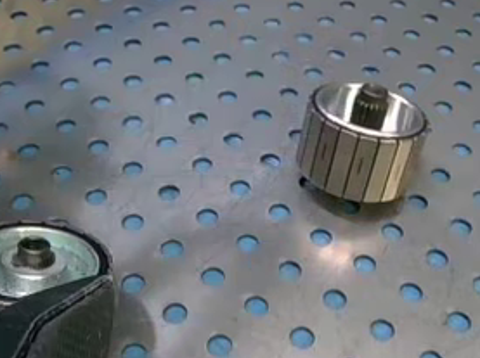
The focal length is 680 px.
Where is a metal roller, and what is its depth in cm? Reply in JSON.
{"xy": [361, 140], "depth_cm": 19.1}
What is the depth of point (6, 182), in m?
0.207
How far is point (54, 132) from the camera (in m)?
0.223
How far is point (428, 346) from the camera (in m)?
0.182
